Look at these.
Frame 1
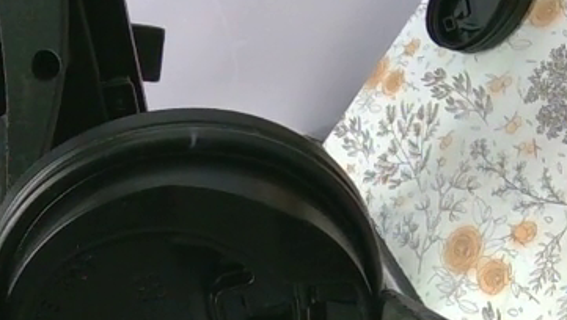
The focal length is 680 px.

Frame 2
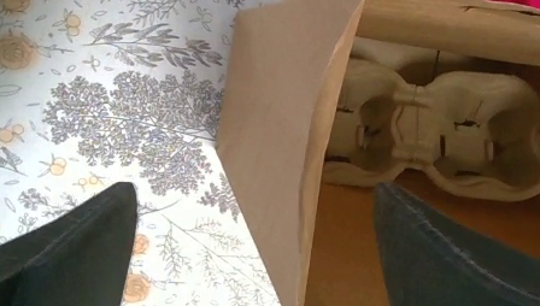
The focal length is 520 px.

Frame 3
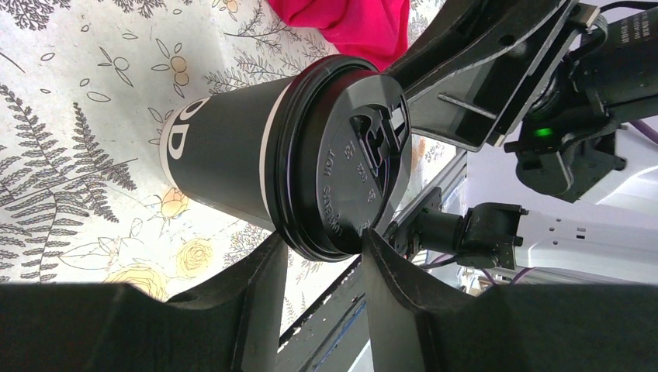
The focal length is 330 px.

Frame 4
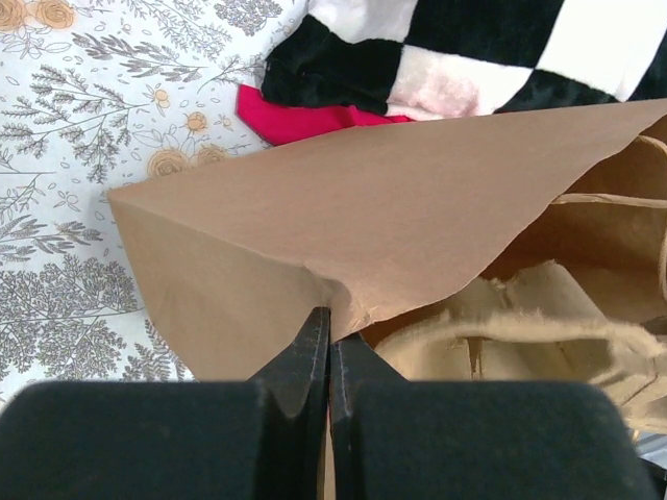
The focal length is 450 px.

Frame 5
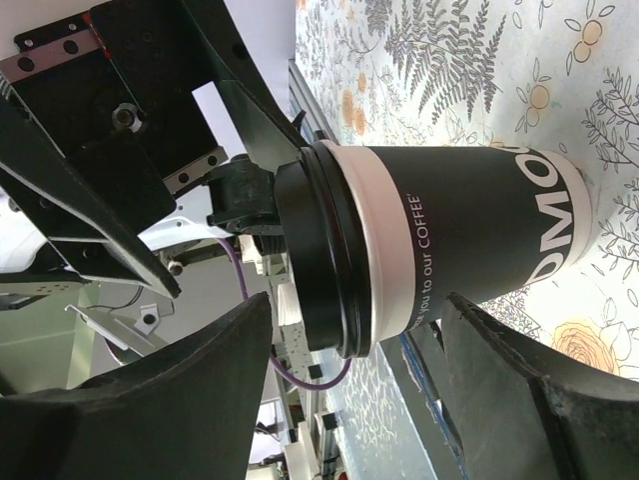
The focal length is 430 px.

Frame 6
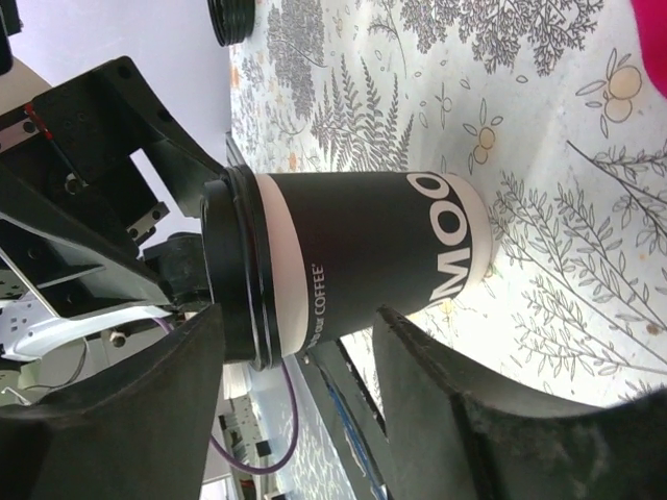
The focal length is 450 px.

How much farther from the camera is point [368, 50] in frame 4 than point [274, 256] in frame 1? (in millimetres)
341 millimetres
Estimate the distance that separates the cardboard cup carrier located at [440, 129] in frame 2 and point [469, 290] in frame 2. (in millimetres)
365 millimetres
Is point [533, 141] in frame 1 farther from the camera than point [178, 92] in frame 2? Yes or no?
yes
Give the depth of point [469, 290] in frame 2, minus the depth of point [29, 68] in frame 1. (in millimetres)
-97 millimetres
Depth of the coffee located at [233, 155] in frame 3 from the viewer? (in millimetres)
133 millimetres
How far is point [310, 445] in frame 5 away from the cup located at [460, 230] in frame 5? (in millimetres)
1008 millimetres
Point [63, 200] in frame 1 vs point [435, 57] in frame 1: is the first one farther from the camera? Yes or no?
no
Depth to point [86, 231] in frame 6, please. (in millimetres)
196 millimetres
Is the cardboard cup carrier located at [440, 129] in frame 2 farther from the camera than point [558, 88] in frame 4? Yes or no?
no
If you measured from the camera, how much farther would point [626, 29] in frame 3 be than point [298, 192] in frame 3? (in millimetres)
94 millimetres
